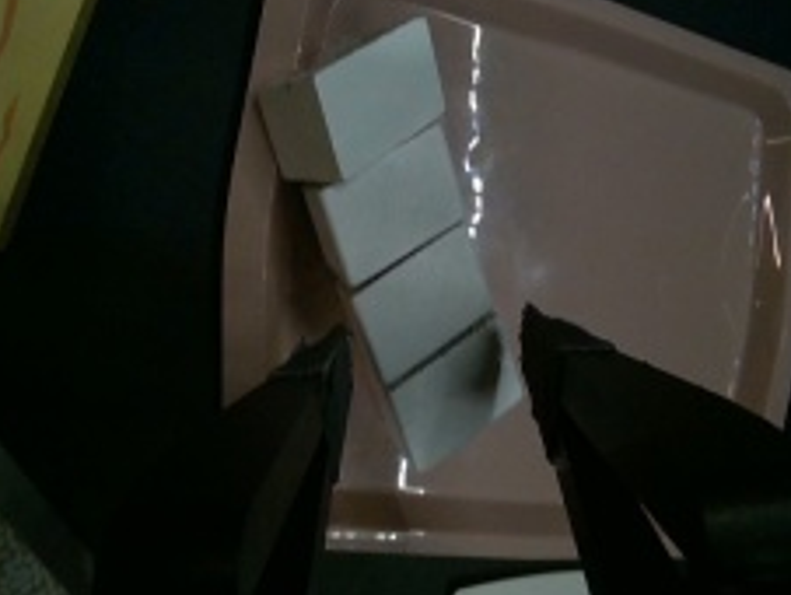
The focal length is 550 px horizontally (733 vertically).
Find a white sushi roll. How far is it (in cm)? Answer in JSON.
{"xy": [400, 218], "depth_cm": 15.1}
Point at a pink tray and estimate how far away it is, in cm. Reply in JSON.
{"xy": [680, 166], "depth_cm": 22.1}
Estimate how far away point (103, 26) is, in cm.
16.6
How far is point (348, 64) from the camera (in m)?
0.139
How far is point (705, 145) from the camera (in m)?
0.223
